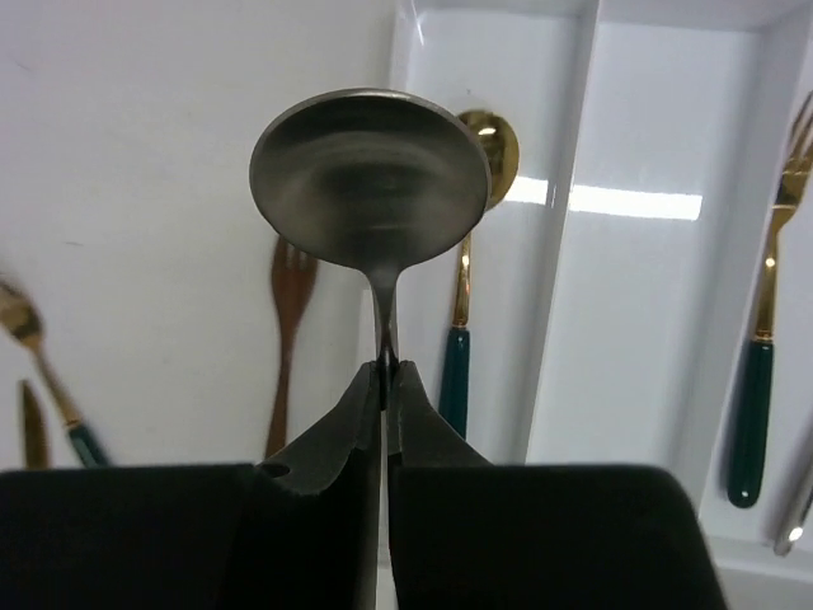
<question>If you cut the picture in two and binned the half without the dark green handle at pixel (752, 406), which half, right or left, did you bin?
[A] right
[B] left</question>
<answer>[B]</answer>
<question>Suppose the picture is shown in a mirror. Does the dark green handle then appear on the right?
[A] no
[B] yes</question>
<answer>[A]</answer>
